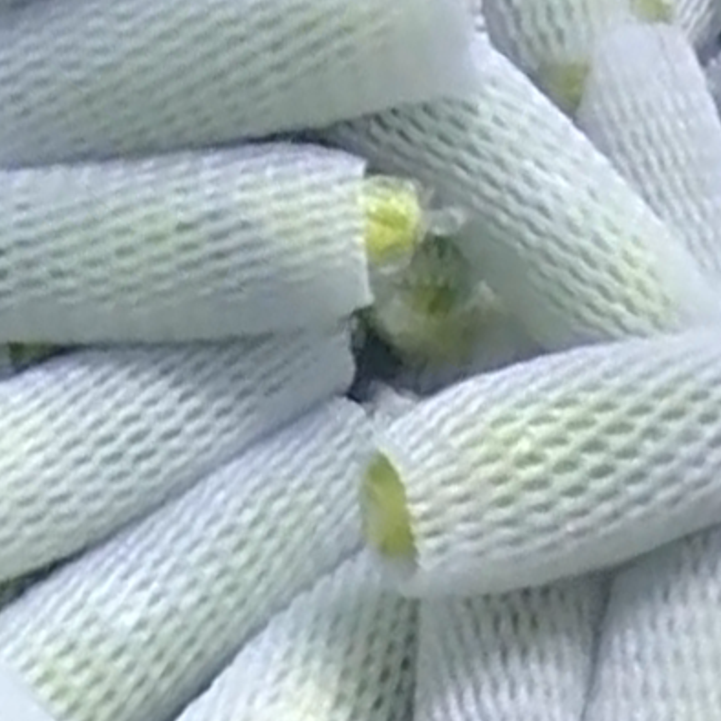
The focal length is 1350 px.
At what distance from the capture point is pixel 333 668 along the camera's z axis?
1.540 ft

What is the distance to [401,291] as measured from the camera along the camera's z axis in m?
0.554

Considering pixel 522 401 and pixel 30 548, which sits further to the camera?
pixel 30 548

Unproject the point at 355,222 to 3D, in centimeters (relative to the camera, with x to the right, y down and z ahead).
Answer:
(-0.2, -5.0, 48.5)

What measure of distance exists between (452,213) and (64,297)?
0.147 metres

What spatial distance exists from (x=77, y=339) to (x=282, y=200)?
95 mm

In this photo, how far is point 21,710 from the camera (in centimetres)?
41.8

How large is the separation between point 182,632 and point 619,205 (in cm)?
22.7

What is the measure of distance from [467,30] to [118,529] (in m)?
0.226

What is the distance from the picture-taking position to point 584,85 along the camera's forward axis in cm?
55.7

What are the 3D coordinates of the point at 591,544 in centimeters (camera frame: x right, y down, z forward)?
(7.4, 5.9, 43.0)

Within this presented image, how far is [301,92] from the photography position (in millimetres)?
493

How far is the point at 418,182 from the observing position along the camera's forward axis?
1.678ft

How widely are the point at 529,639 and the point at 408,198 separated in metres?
0.167

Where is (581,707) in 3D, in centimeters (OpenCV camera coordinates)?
(7.6, 11.9, 45.9)

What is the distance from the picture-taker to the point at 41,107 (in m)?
0.499

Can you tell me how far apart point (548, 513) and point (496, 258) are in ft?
0.401

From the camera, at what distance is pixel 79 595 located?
1.580ft

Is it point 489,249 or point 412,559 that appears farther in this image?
point 489,249

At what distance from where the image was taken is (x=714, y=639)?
0.456 meters

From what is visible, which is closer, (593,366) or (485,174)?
(593,366)
